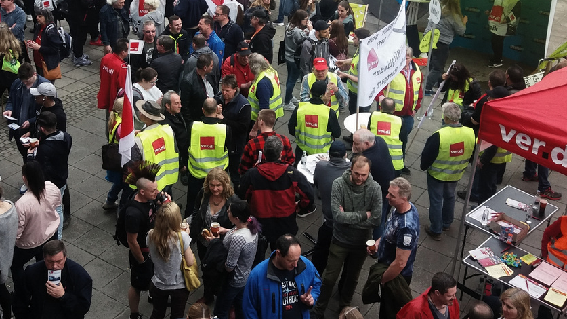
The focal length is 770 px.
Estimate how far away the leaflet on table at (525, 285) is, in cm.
710.5
